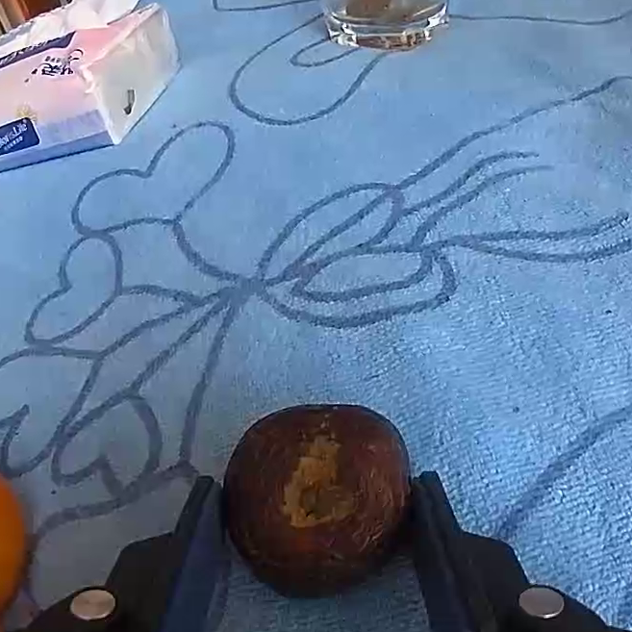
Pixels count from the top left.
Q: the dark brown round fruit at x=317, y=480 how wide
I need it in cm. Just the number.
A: 3.6
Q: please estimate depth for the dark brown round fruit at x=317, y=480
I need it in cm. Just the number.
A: 11.1
